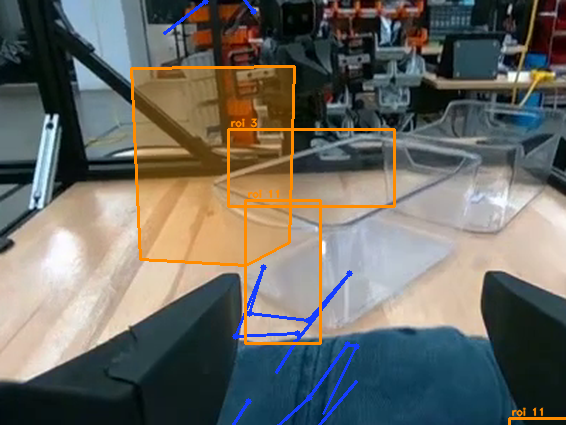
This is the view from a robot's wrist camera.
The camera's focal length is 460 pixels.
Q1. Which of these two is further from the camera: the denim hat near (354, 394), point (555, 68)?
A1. point (555, 68)

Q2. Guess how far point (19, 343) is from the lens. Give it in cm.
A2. 37.7 cm

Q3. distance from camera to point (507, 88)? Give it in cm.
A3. 219.5 cm

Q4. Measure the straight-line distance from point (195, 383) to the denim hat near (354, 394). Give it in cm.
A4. 12.6 cm

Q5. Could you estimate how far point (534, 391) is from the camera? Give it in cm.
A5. 8.1 cm

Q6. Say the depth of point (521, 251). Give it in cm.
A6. 47.1 cm

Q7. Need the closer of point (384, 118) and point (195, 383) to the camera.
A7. point (195, 383)

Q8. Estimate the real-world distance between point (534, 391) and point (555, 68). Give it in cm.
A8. 292.5 cm

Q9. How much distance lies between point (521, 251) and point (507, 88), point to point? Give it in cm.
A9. 203.7 cm

